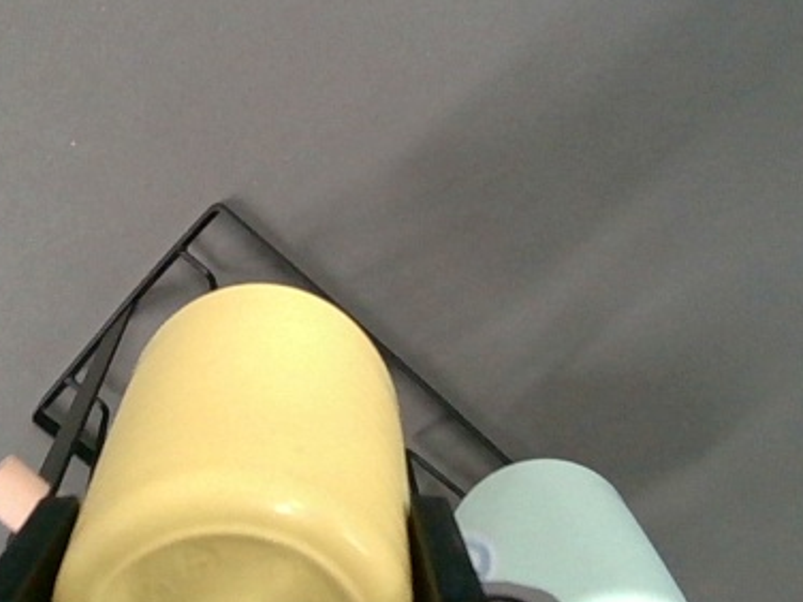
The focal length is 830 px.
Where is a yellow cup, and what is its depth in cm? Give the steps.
Location: (235, 594)
Endpoints: (77, 524), (404, 524)
Apparent span = 404 - 77 = 327 px
Real span ~ 5.5 cm
Distance = focal length * real span / apparent span = 830 * 5.5 / 327 = 14.0 cm
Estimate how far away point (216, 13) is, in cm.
34.7
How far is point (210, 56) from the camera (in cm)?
35.1
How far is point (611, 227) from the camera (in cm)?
37.7
